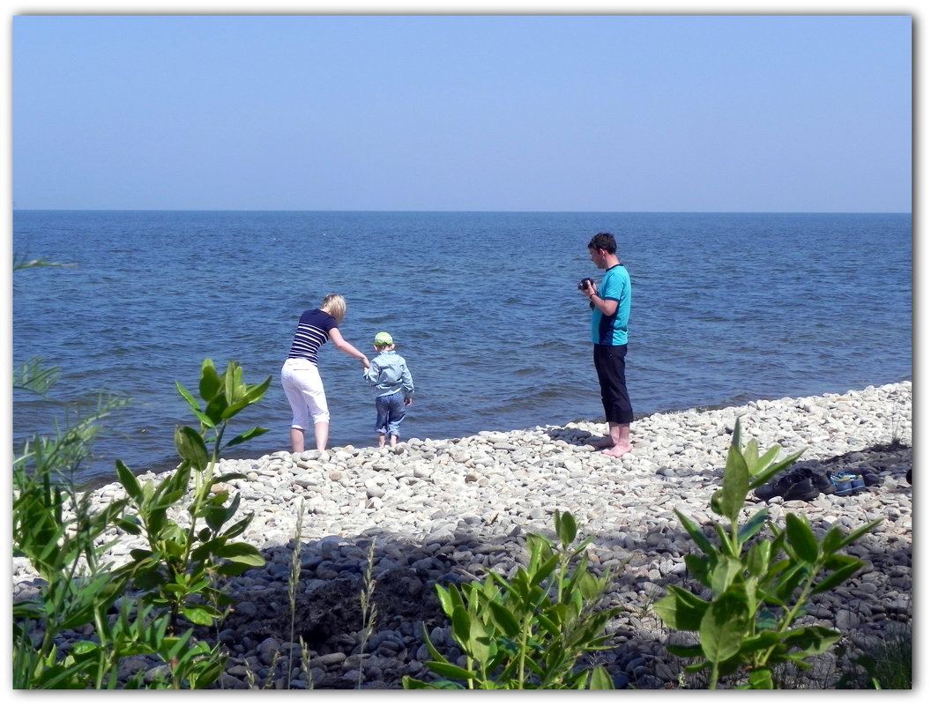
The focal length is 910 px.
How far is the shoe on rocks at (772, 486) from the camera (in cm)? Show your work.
Edge pixels: (753, 498), (792, 481)
True size ≈ 29.4 cm
Size in pixels = sqrt((792 - 753)^2 + (498 - 481)^2) = 43 px
Depth = focal length * true size / size in pixels = 910 * 29.4 / 43 = 622.2 cm
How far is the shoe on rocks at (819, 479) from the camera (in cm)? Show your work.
Edge pixels: (812, 468), (825, 494)
True size ≈ 20.4 cm
Size in pixels = sqrt((825 - 812)^2 + (494 - 468)^2) = 29 px
Depth = focal length * true size / size in pixels = 910 * 20.4 / 29 = 640.1 cm
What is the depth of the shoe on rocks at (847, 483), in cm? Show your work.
Edge pixels: (832, 484), (865, 484)
True size ≈ 23.1 cm
Size in pixels = 865 - 832 = 33 px
Depth = focal length * true size / size in pixels = 910 * 23.1 / 33 = 637.0 cm
